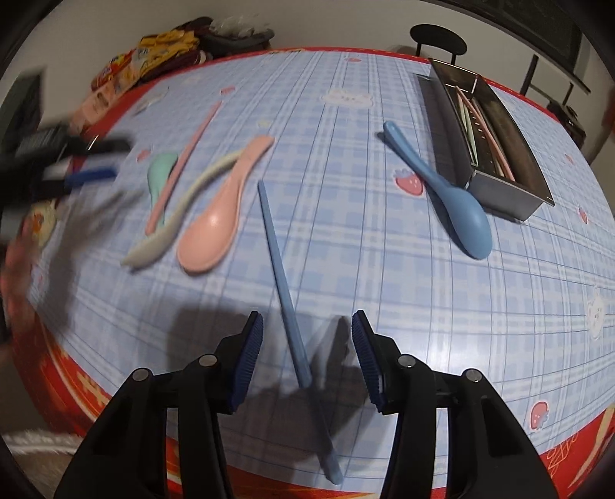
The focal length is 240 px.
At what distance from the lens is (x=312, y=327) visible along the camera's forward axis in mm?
139

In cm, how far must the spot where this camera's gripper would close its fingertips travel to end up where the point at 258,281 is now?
4.6

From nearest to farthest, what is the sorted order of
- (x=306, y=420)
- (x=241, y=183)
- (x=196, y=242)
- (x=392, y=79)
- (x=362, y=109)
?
(x=306, y=420) < (x=196, y=242) < (x=241, y=183) < (x=362, y=109) < (x=392, y=79)

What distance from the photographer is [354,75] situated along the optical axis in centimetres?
27.5

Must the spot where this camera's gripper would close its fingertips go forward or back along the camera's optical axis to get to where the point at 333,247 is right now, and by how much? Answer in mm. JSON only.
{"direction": "forward", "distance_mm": 31}

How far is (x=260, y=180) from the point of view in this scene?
19.1cm

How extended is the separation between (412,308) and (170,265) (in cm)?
18.0

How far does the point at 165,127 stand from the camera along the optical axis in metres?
0.269

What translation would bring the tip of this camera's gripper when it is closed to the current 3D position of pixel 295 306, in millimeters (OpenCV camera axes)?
(-8, -4, 16)

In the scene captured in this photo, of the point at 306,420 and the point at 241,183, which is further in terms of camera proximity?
the point at 241,183

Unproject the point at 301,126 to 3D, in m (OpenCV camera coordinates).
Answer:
(-0.005, -0.135, 0.222)

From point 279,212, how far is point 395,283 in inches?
3.86

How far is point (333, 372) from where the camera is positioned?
12.6 centimetres

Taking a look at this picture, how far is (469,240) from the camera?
0.141m

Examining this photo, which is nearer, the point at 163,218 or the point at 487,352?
the point at 487,352

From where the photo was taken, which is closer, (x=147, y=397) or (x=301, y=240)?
(x=147, y=397)

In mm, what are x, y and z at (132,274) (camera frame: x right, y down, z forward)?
(-154, 17, 168)

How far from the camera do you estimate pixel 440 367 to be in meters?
0.118

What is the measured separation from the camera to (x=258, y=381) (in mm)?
127

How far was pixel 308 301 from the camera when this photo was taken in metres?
0.146

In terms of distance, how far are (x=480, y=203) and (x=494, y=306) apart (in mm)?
90

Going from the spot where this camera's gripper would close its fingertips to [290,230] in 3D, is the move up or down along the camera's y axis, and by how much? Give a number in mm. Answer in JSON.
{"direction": "up", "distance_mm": 55}

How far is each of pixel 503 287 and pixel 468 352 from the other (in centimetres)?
6.0

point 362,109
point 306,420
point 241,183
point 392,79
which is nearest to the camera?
point 306,420

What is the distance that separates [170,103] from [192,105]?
3.26 inches

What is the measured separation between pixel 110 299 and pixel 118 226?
0.084 meters

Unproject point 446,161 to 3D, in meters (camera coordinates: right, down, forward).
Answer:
(0.136, -0.091, 0.186)
